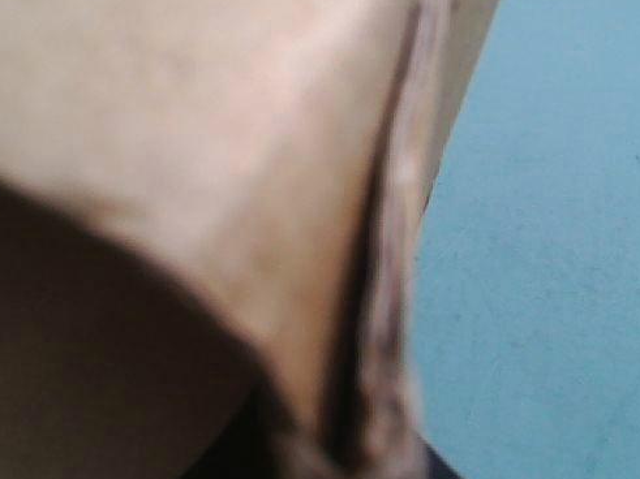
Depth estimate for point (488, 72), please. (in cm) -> 31.2
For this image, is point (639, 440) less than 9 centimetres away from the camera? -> No
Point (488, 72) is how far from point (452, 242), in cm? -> 10.2
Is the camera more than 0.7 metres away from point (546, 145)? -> No
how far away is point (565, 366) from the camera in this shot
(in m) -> 0.235
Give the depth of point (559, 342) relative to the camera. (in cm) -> 24.0
